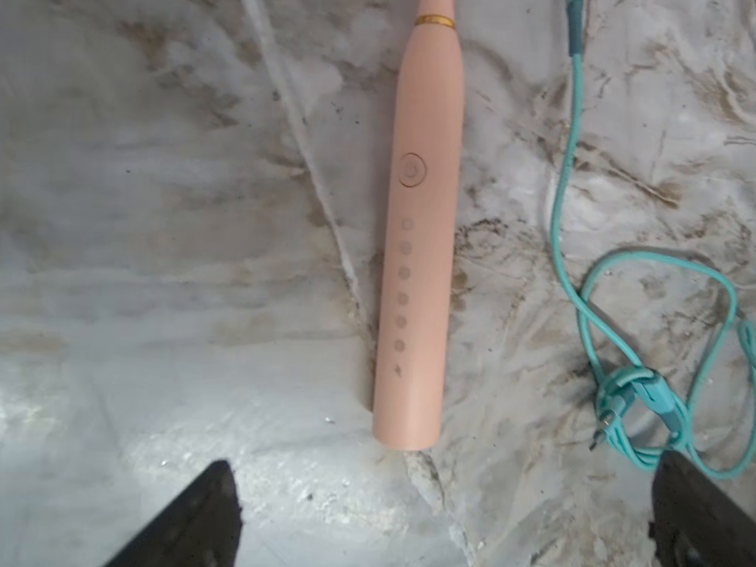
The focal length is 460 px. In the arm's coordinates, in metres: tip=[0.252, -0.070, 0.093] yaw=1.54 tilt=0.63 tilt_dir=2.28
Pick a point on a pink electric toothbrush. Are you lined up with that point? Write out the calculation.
Pink electric toothbrush: pixel (429, 93)
Where the gripper would land if lowered straight down: (332, 356)
Gap right in the image ≈ 0.027 m
Gap up in the image ≈ 0.085 m
Image right, in the arm's axes = (cos(yaw), sin(yaw)) = (cos(1.54), sin(1.54)) = (0.031, 1.000)
Image up, in the arm's axes = (-sin(yaw), cos(yaw)) = (-1.000, 0.031)
Move = gap right · image right + gap up · image up = 0.027 · (0.031, 1.000) + 0.085 · (-1.000, 0.031) = (-0.084, 0.030) m
New position = tip + move = (0.252, -0.070) + (-0.084, 0.030) = (0.168, -0.040) m
Length of the move = √((-0.084)² + 0.030²) = 0.089 m
Lined up (within 0.02 m)? 0.089 ≥ 0.02, so no
